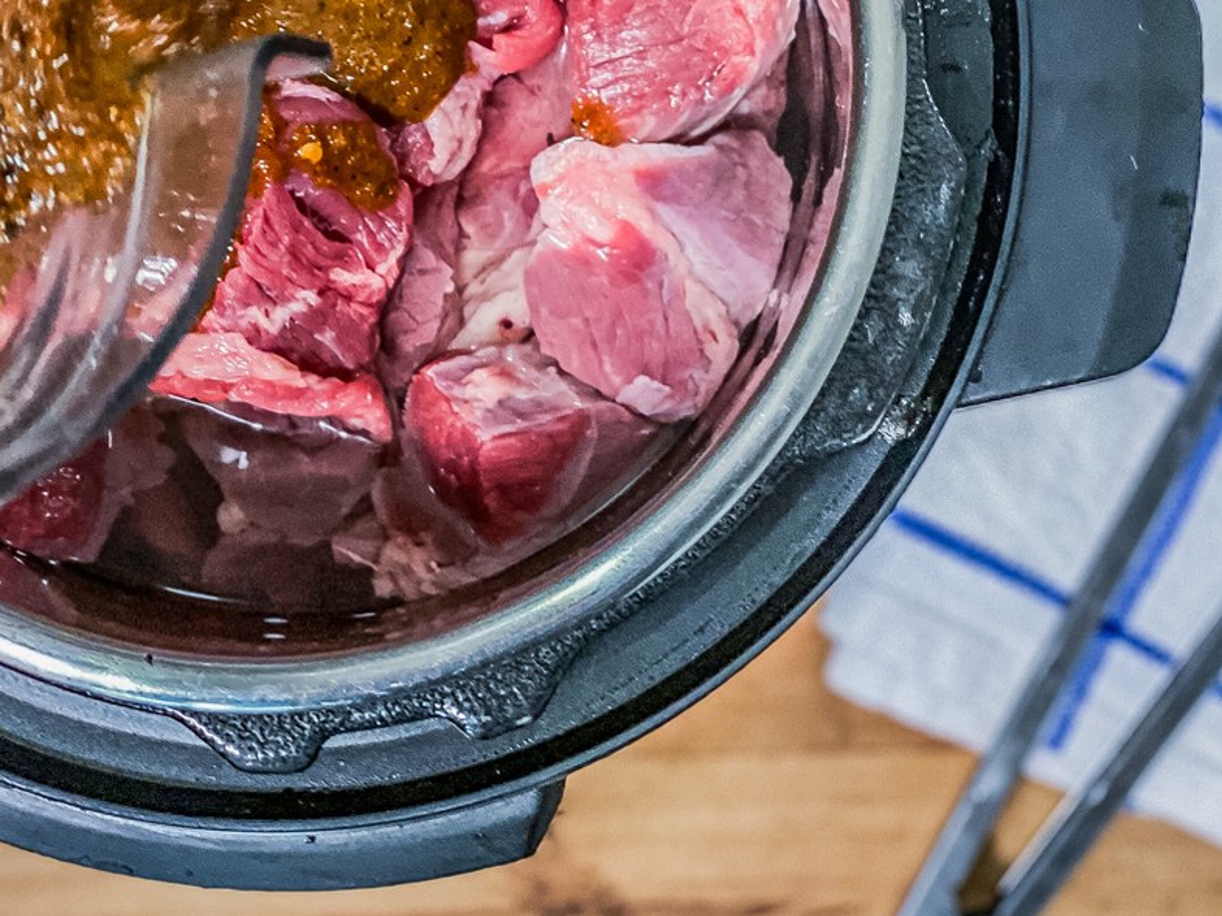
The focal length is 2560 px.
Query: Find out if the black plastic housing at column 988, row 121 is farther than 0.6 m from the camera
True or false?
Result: false
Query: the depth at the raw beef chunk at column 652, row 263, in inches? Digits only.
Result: 19.6
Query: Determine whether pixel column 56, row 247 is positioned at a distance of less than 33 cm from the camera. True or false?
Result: false
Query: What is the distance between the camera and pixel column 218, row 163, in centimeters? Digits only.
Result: 42.3
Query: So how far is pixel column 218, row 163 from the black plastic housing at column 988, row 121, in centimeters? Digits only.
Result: 14.5
